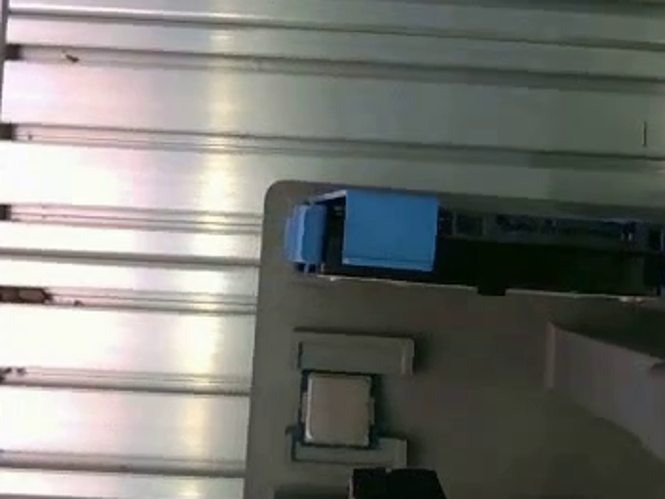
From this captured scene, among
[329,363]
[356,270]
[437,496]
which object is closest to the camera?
[437,496]

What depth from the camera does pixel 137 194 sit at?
37.3cm

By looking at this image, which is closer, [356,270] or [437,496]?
[437,496]

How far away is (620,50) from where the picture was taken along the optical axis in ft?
1.232

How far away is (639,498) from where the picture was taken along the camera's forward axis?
1.212 ft

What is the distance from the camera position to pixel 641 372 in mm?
248

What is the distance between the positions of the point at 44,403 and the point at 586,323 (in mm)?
267

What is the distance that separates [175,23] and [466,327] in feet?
0.683

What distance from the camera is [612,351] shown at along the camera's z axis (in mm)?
286

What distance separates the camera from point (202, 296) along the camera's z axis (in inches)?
14.70

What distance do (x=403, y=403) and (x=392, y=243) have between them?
171 mm

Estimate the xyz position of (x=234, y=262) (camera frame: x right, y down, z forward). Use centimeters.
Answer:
(-4.8, 0.6, 37.4)

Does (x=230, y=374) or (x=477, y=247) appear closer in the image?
(x=477, y=247)

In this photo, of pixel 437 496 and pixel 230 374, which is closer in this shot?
pixel 437 496

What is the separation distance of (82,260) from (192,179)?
0.067 metres

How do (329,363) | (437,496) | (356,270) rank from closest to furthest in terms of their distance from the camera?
1. (437,496)
2. (356,270)
3. (329,363)

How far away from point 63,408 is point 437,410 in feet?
0.598

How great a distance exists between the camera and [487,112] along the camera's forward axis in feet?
1.229

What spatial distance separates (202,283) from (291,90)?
106mm

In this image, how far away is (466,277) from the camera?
8.58 inches

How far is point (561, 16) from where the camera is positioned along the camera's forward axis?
1.229ft

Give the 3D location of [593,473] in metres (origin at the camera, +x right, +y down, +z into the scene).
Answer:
(0.127, 0.109, 0.369)

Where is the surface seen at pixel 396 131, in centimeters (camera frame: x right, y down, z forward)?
(3.2, -5.9, 37.4)
